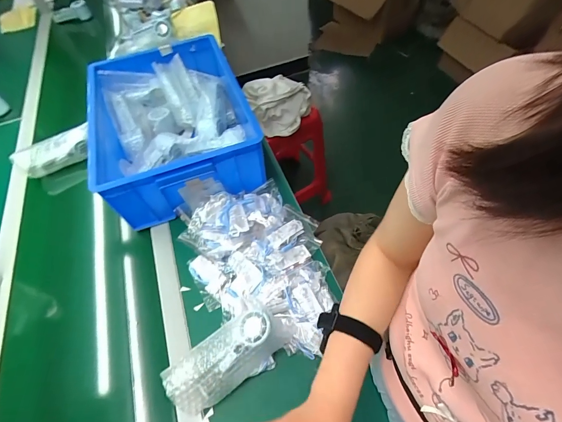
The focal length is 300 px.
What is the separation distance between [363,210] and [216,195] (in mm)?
1775

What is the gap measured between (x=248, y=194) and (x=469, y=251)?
53.5cm

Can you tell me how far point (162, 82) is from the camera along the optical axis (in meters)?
0.82

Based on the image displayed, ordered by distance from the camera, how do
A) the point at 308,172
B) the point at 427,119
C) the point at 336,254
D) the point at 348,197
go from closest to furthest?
the point at 427,119 < the point at 336,254 < the point at 308,172 < the point at 348,197

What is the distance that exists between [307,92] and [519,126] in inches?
40.35

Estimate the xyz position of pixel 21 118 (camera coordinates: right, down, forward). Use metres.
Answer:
(-0.833, -0.297, 0.969)

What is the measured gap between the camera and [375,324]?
378 millimetres

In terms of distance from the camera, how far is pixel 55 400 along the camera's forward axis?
2.381 feet

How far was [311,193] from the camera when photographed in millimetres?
1494

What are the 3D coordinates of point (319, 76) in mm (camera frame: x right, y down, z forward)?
(294, -1018, 2300)

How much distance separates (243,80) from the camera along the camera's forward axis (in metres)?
2.13

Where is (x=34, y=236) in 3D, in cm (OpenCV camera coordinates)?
(-65.3, 6.9, 80.1)

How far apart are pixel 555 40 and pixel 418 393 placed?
1.80 metres

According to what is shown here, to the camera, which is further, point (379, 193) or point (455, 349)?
point (379, 193)

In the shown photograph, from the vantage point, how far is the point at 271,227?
63.9 cm

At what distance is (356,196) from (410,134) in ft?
6.55

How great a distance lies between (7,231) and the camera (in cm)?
73.1

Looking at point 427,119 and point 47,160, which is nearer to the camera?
point 427,119

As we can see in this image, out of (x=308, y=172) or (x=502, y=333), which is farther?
(x=308, y=172)

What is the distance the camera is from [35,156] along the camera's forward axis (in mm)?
782

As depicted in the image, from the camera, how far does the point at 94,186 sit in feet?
1.84

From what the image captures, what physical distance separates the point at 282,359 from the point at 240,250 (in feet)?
0.71

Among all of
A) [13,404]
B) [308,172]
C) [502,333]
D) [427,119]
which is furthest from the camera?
[308,172]
